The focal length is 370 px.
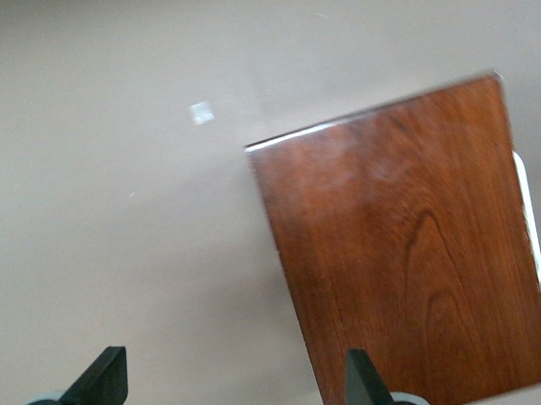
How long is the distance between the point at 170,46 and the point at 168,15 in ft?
0.142

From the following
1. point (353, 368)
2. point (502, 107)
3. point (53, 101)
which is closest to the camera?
point (353, 368)

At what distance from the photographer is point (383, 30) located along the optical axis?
0.562 meters

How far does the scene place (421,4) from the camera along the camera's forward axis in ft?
1.835

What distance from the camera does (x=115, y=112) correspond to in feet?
1.852

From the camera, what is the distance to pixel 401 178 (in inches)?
14.86

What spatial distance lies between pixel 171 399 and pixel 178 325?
0.447 ft

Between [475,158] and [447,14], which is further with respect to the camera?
[447,14]

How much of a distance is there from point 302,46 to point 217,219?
291 millimetres

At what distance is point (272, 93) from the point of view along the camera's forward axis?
0.568 metres

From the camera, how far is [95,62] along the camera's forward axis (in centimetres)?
55.6

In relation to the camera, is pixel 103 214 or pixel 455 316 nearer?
pixel 455 316

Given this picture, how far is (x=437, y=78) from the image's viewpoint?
572mm

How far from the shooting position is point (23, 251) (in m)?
0.585

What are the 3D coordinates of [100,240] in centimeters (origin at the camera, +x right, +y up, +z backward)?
(-27.3, -6.1, -58.6)

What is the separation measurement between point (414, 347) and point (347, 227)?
15.4cm

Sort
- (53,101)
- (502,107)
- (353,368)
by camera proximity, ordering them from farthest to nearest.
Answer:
(53,101), (502,107), (353,368)

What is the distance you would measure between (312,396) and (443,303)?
0.342 metres

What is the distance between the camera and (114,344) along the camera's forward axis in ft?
1.987

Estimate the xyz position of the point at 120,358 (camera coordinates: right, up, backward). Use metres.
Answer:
(-0.059, -0.062, -0.143)

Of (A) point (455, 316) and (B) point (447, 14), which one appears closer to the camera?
(A) point (455, 316)

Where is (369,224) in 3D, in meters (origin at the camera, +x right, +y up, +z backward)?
(0.101, -0.022, -0.382)

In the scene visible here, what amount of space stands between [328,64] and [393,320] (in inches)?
14.78
